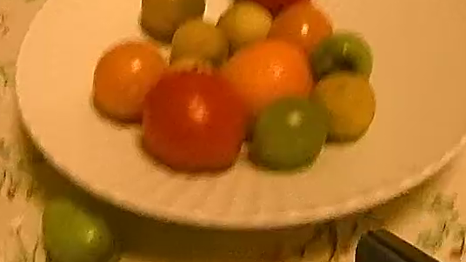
> If a tool must reach the green fruit at (291,129) from the side not facing the red tomato at (195,113), is that right or left, from the camera's view?
right
> If a robot told to pick up whichever of the red tomato at (195,113) or the green fruit at (291,129) is on the left grabbed the wrong one, which did it grab?
the green fruit
